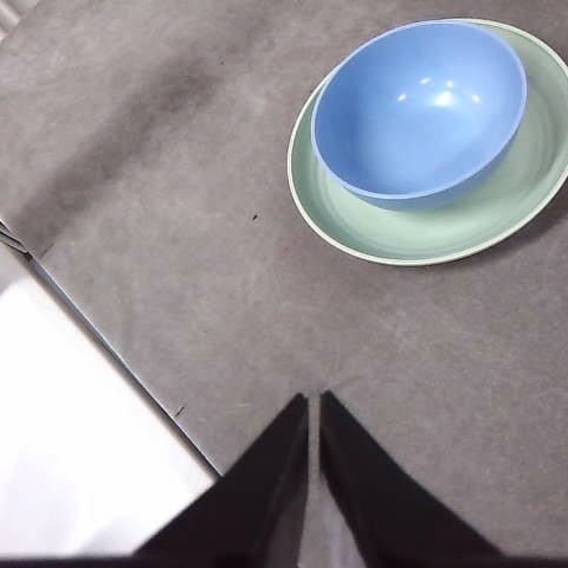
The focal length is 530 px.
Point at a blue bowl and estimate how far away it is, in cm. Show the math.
Position in the image: (418, 113)
Edges: (373, 202), (463, 22)
Size in pixels = √((463 - 373)² + (202 - 22)²) = 201 px
True size ≈ 13.6 cm
Distance from the camera = focal length × true size / size in pixels = 530 × 13.6 / 201 = 35.9 cm
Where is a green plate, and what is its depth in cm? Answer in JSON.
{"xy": [447, 233], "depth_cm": 36.0}
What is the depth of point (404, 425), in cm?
32.4
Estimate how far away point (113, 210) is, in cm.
48.4
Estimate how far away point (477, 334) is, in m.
0.329
